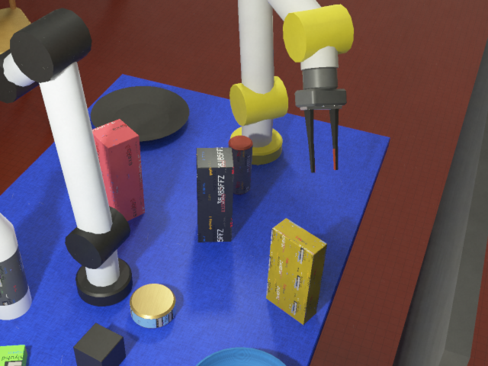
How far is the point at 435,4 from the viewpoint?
14.888 feet

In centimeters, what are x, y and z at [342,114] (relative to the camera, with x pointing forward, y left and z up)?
(351.2, -50.4, 34.8)

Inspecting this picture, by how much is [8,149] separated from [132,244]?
1.987 meters

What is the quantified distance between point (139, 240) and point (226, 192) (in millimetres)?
226

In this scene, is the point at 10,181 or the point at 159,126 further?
the point at 10,181

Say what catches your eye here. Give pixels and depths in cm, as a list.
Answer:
- box (214, 194): 135.8 cm
- cube (100, 348): 115.8 cm

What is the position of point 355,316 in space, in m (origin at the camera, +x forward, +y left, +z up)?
(2.511, -0.408, -0.486)

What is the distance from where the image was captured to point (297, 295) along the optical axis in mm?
1251

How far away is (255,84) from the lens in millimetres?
1543

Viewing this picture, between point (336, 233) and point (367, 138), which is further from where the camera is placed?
point (367, 138)

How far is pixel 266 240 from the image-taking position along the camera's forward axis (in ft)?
4.767

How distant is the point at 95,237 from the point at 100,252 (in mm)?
28

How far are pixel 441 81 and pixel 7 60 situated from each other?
3.039 m

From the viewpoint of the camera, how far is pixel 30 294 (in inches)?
50.95

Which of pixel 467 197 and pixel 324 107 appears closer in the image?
pixel 467 197

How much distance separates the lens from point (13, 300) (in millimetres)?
1245

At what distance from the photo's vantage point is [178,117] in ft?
5.791

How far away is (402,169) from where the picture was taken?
10.440 feet
